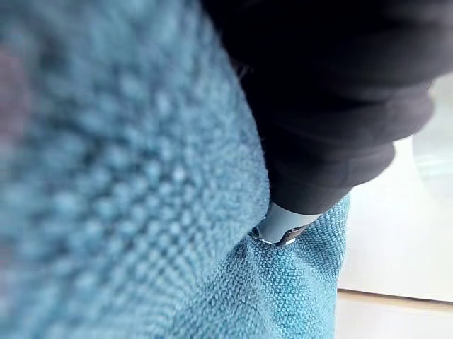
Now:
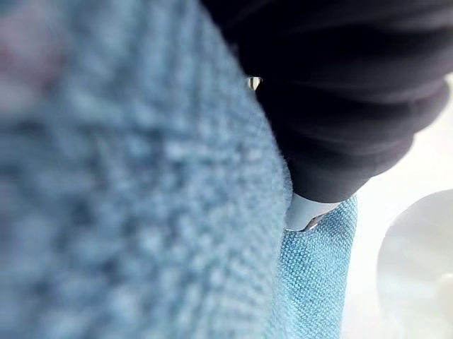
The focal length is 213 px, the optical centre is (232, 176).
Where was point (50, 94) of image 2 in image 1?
out of view
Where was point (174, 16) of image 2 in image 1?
out of view
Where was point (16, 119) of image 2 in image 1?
out of view
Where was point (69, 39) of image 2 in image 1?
out of view
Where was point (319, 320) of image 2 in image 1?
out of view
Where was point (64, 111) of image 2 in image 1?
out of view
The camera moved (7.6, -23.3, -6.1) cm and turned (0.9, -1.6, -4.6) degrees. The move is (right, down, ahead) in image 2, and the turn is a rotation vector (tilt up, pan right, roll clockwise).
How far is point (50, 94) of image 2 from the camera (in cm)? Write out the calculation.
Match in image 1: out of view, so can't triangulate
Depth ~ 2.9 cm
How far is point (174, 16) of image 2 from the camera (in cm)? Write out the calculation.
Match in image 1: out of view, so can't triangulate
Depth ~ 3.6 cm
